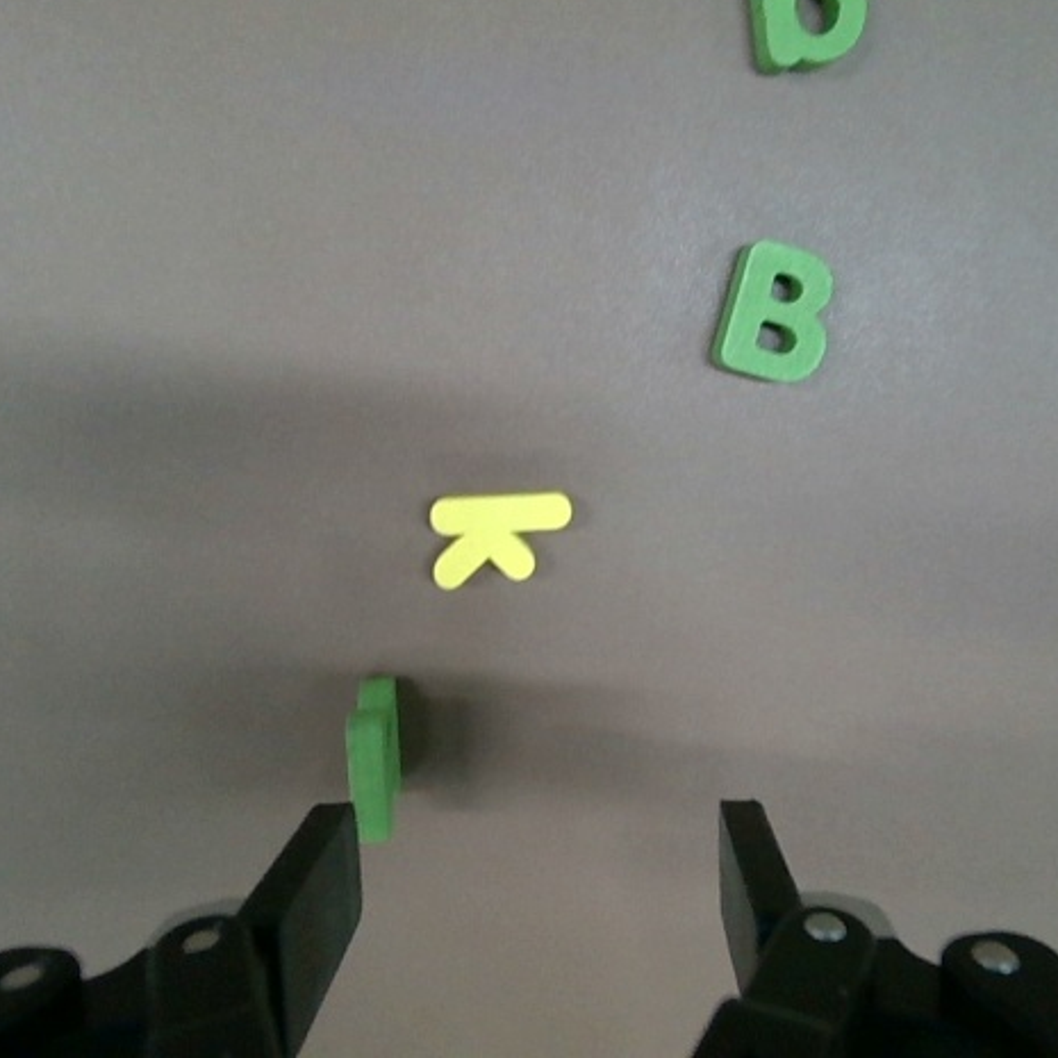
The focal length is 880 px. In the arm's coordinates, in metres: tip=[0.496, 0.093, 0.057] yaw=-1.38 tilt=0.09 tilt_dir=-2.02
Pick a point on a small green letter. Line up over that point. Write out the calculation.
Small green letter: pixel (770, 267)
Going straight down, the gripper lands at: (533, 703)
Offset right in the picture ≈ 0.059 m
Offset up in the picture ≈ 0.109 m
Picture right, in the arm's axes = (cos(yaw), sin(yaw)) = (cos(-1.38), sin(-1.38)) = (0.190, -0.982)
Picture up, in the arm's axes = (-sin(yaw), cos(yaw)) = (0.982, 0.190)
Move = offset right × picture right + offset up × picture up = 0.059 × (0.190, -0.982) + 0.109 × (0.982, 0.190) = (0.118, -0.037) m
Target = tip + move = (0.496, 0.093) + (0.118, -0.037) = (0.614, 0.056) m
Distance to move = √(0.118² + (-0.037)²) = 0.124 m
Lined up to begin with (within 0.02 m)? 0.124 ≥ 0.02, so no
